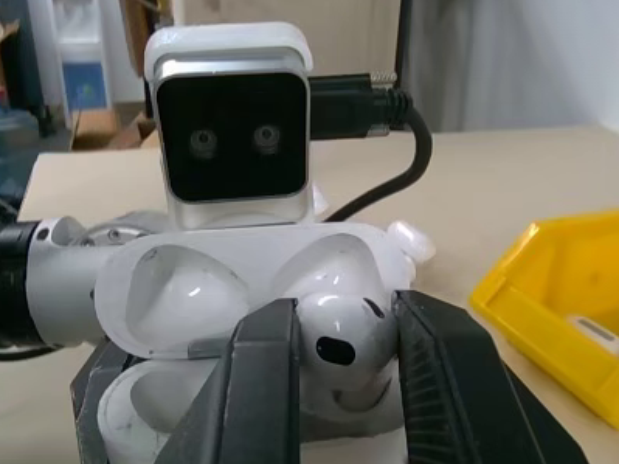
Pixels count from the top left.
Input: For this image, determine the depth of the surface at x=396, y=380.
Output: approx. 0.103 m
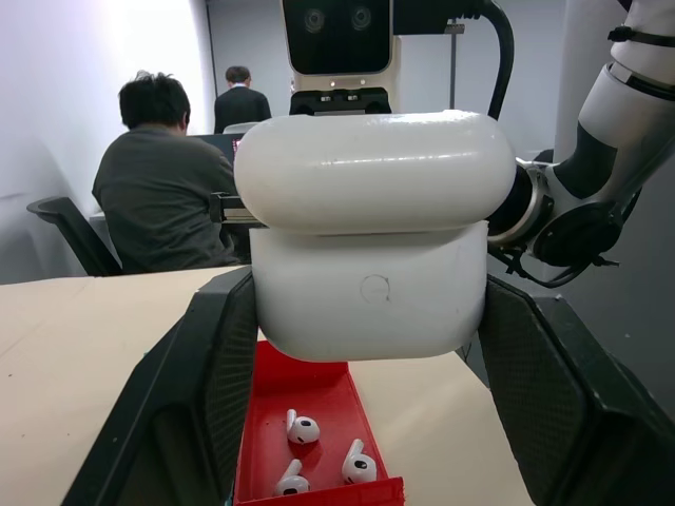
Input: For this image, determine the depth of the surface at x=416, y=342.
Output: approx. 0.087 m
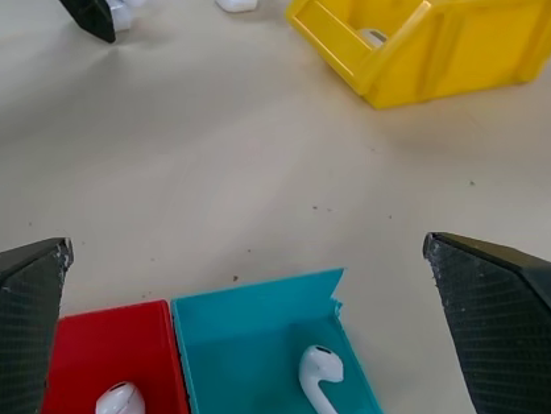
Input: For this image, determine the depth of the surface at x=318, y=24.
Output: approx. 0.386 m
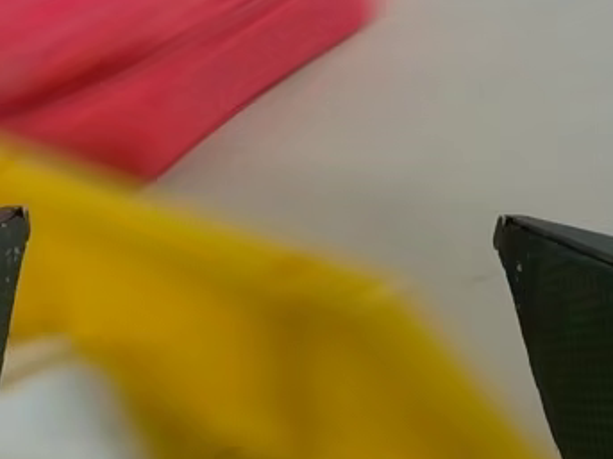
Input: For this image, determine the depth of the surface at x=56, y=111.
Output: approx. 0.274 m
